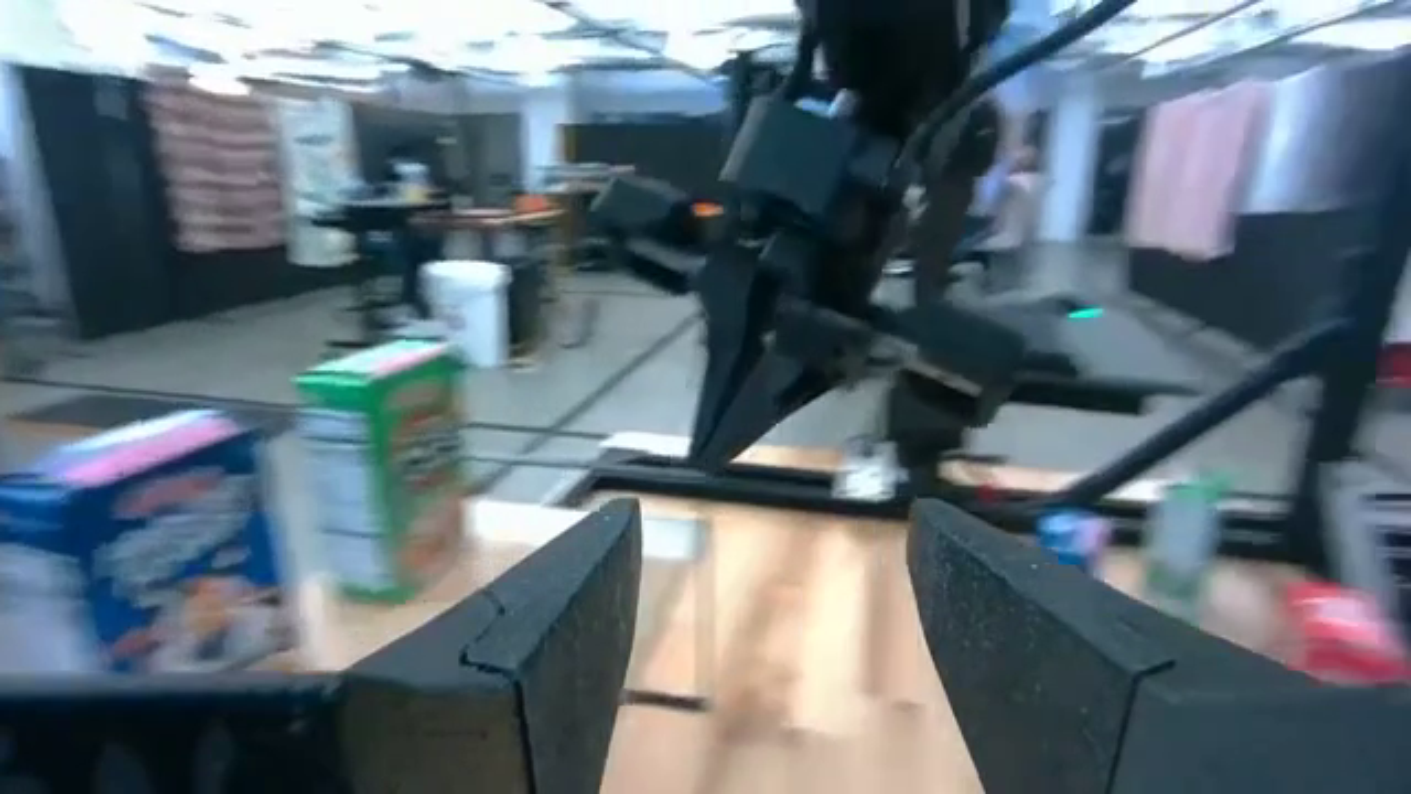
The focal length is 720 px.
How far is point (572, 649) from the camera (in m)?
0.071
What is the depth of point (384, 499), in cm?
35.1
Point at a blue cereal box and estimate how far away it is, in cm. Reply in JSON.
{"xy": [139, 559], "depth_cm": 23.7}
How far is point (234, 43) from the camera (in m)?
4.719
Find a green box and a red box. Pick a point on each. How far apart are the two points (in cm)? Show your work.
Green box: at (380, 415), depth ≈ 34.1 cm
Red box: at (1350, 651), depth ≈ 37.2 cm
Offset across the image ≈ 51.0 cm
Depth offset = 37.2 - 34.1 = 3.1 cm
Distance = √(offset across the image² + depth offset²) = √(51.0² + 3.1²) = 51.1 cm
